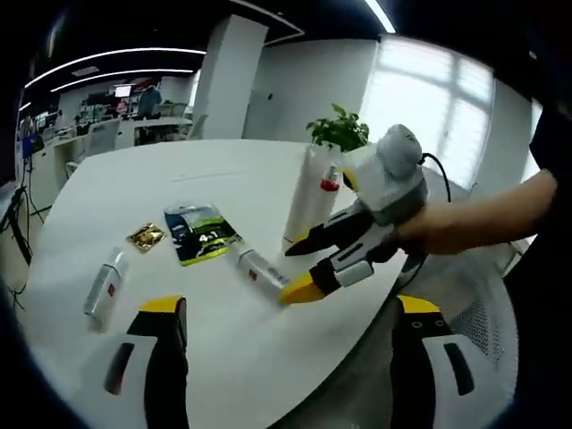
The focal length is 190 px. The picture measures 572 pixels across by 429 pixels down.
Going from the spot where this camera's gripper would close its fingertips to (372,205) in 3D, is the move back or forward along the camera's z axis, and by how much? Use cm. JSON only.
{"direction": "forward", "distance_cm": 2.7}

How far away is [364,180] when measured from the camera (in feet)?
0.487

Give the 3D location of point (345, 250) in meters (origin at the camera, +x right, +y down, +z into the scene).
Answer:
(0.052, 0.034, 0.172)

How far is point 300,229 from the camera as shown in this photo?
301 millimetres

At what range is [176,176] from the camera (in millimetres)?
503

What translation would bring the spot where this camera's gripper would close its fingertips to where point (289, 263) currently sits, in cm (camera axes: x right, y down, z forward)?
(0.1, 3.1, 18.8)

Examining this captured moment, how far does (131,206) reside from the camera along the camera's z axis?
32.4 cm

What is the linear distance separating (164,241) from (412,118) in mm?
2653

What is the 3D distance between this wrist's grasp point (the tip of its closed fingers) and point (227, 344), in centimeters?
12.7

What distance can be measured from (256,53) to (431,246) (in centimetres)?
349.3

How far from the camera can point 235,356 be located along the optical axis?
0.524ft

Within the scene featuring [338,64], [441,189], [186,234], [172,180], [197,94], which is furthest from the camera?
[197,94]

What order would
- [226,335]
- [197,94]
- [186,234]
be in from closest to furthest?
[226,335] < [186,234] < [197,94]

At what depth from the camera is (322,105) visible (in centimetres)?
255.8

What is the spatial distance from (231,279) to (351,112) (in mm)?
2738

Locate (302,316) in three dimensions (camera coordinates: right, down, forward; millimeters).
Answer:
(17, 136, 227)

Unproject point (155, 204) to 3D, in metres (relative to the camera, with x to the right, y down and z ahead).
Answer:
(-0.313, -0.024, 0.359)

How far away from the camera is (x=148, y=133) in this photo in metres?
2.756

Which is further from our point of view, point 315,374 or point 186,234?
point 186,234

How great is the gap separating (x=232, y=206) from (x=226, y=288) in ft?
0.743

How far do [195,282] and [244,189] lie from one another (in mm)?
333

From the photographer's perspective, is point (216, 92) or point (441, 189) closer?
point (441, 189)

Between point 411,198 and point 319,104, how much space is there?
2.995 m

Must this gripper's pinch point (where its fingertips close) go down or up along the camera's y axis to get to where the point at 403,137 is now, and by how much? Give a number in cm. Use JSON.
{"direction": "up", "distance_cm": 11.2}

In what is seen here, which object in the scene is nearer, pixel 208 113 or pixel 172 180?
pixel 172 180

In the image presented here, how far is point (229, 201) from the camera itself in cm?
44.4

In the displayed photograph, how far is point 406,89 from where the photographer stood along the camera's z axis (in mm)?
1716
